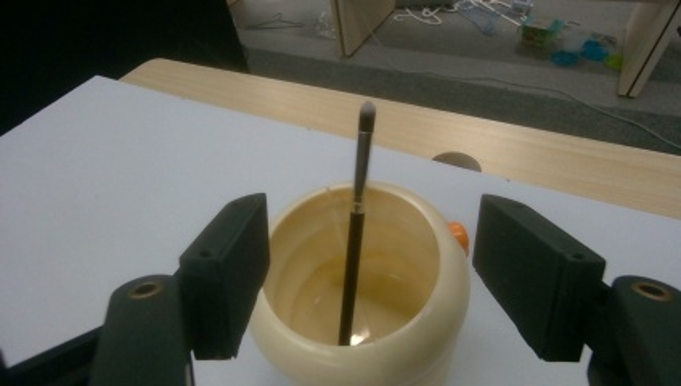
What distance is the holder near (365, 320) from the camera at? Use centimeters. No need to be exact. I'd say 23 centimeters.
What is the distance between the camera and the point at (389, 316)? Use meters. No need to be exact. Estimated at 0.23 meters.
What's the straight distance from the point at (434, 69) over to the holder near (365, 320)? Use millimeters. About 1654 millimeters apart.
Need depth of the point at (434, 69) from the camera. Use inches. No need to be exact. That's 66 inches.
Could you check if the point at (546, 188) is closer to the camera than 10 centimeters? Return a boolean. false
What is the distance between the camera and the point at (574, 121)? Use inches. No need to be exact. Depth: 53 inches.
